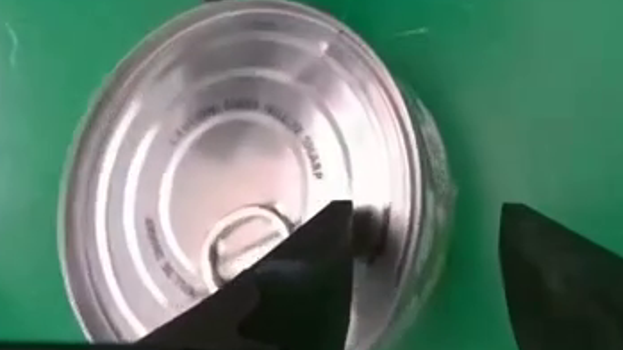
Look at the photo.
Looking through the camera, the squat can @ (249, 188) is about 12.1 cm away.
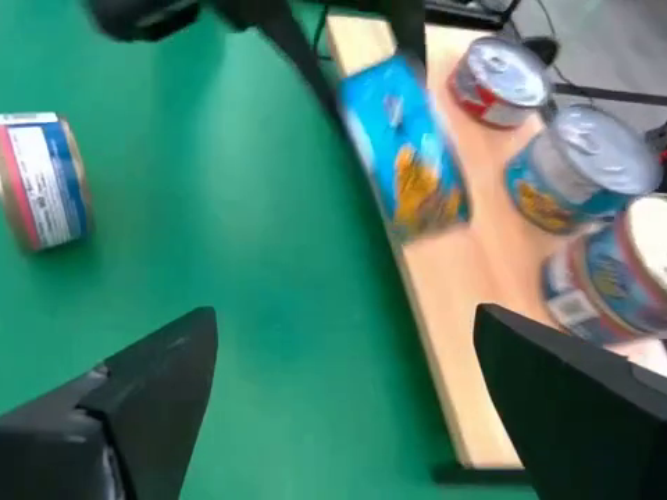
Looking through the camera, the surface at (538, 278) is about 35.3 cm away.
